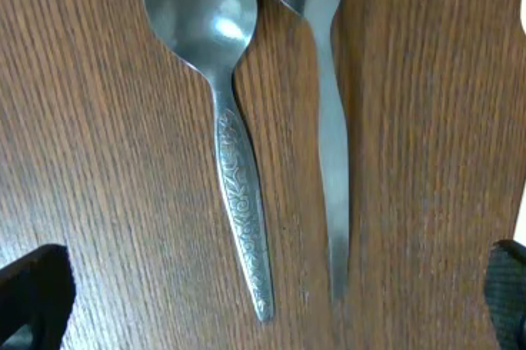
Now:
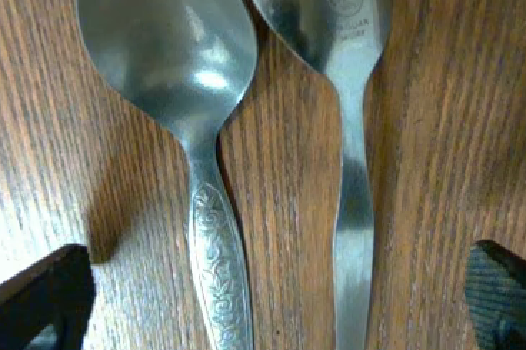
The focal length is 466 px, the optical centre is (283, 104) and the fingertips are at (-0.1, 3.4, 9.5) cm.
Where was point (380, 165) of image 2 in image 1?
[349, 90]
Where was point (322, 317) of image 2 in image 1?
[316, 215]
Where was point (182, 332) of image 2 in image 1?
[212, 231]
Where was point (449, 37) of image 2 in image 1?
out of view
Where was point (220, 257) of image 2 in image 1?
[238, 166]
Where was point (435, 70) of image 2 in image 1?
[381, 20]
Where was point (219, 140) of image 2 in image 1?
[233, 76]
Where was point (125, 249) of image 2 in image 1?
[169, 164]
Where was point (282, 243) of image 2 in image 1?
[283, 154]
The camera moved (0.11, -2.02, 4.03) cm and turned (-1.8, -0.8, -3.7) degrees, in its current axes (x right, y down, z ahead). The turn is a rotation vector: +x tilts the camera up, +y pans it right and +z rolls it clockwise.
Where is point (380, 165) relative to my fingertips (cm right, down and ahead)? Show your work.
In image 1: (349, 90)
Lens distortion: small
With the camera's turn undone = (349, 90) rotated by (1.8, 0.8, 3.7) degrees = (357, 80)
Parallax in y = 80 - 165 = -85 px
Pixels from centre = 80 - 104 = -24 px
Depth = (focal length * move down - pixels from centre * move ahead) / parallax = (466 * (-2.02) - (-24) * 4.03) / (-85) = (-941.32 - (-96.72)) / (-85) = -844.6 / (-85) = 9.9 cm
Right of the camera = (x - centre x) * depth / focal length = (380 - 283) * 9.9 / 466 = 2.1 cm
Down from the camera = (y - centre y) * depth / focal length = (165 - 104) * 9.9 / 466 = 1.3 cm
From the fingertips = (right, down, depth) - fingertips = (2.1, 1.3, 9.9) - (-0.1, 3.4, 9.5) = (2.2, -2.1, 0.4) cm
Between the fingers? maybe
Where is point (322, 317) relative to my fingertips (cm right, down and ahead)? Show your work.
In image 1: (316, 215)
Lens distortion: small
With the camera's turn undone = (316, 215) rotated by (1.8, 0.8, 3.7) degrees = (316, 202)
Parallax in y = 202 - 317 = -115 px
Pixels from centre = 202 - 104 = 98 px
Depth = (focal length * move down - pixels from centre * move ahead) / parallax = (466 * (-2.02) - 98 * 4.03) / (-115) = (-941.32 - 394.94) / (-115) = -1336.26 / (-115) = 11.6 cm
Right of the camera = (x - centre x) * depth / focal length = (322 - 283) * 11.6 / 466 = 1.0 cm
Down from the camera = (y - centre y) * depth / focal length = (317 - 104) * 11.6 / 466 = 5.3 cm
From the fingertips = (right, down, depth) - fingertips = (1.0, 5.3, 11.6) - (-0.1, 3.4, 9.5) = (1.1, 1.9, 2.1) cm
Between the fingers? no
